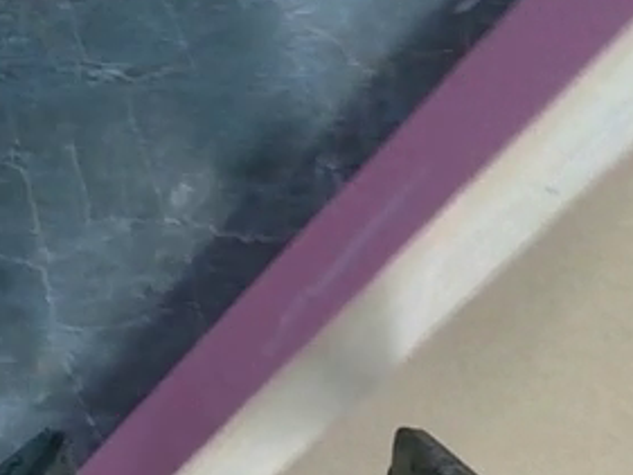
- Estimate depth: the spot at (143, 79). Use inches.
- 5.1 in
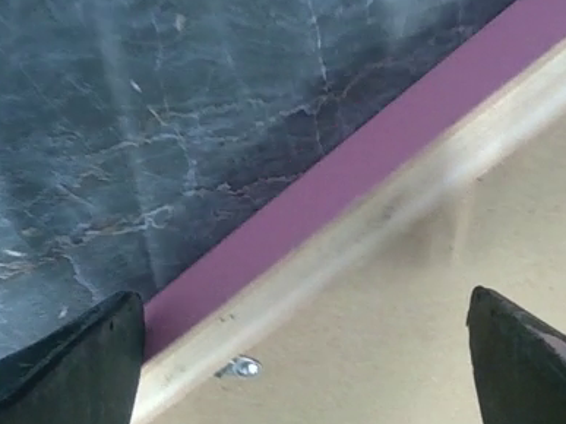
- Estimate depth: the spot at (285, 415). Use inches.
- 7.5 in
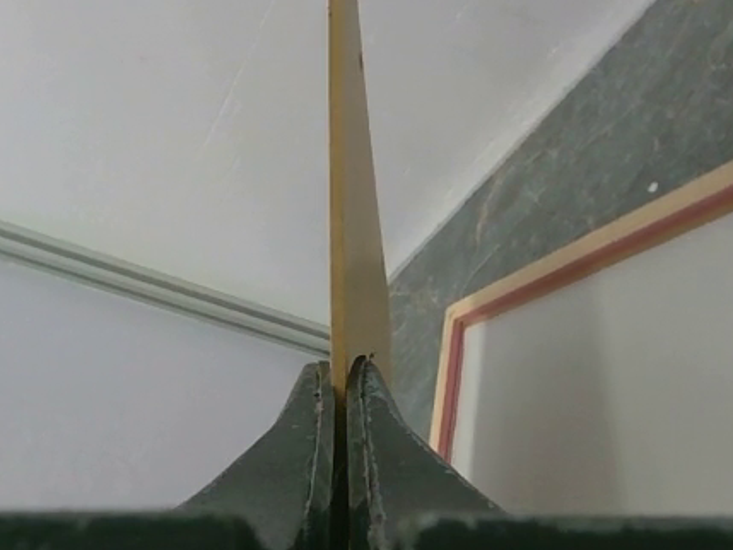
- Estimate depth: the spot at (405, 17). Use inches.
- 23.3 in
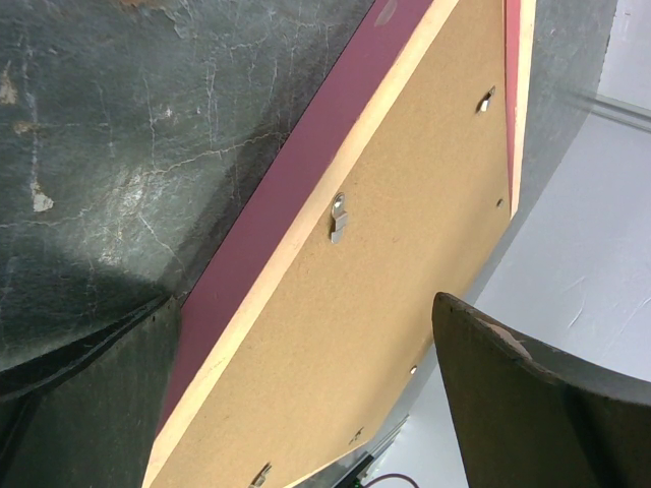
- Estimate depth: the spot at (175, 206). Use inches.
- 5.1 in
